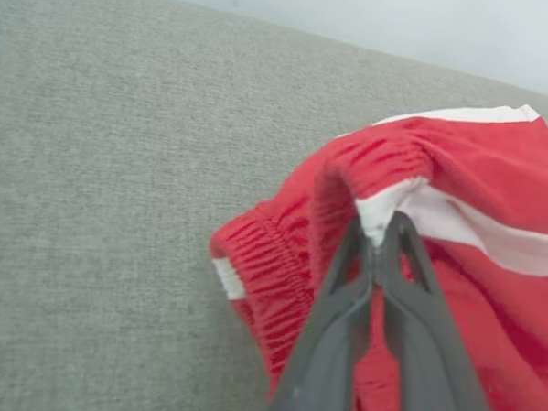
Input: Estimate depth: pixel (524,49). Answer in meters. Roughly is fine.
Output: 0.53 m.
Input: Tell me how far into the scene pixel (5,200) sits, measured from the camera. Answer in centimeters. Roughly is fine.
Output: 18 cm from the camera.
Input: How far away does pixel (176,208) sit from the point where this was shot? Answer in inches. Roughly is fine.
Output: That's 8 in.
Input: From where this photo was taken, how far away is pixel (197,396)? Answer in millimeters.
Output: Around 150 mm.
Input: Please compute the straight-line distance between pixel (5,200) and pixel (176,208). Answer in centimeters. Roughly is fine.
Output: It's about 6 cm.
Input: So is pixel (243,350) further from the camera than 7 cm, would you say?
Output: Yes
